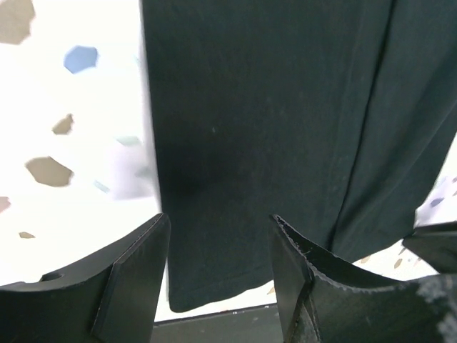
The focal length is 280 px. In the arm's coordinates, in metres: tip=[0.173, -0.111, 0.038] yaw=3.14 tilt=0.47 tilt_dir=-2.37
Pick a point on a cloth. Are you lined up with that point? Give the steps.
Cloth: at (307, 111)
Where the gripper would land: (202, 190)
Error right in the picture ≈ 0.069 m
Error up in the picture ≈ 0.043 m
Picture right, in the arm's axes = (cos(yaw), sin(yaw)) = (cos(3.14), sin(3.14)) = (-1.000, 0.002)
Picture up, in the arm's axes = (-sin(yaw), cos(yaw)) = (-0.002, -1.000)
Move = error right × picture right + error up × picture up = 0.069 × (-1.000, 0.002) + 0.043 × (-0.002, -1.000) = (-0.069, -0.043) m
Target = tip + move = (0.173, -0.111) + (-0.069, -0.043) = (0.104, -0.154) m
Length of the move = √((-0.069)² + (-0.043)²) = 0.081 m
Lined up (within 0.02 m)? 0.081 ≥ 0.02, so no
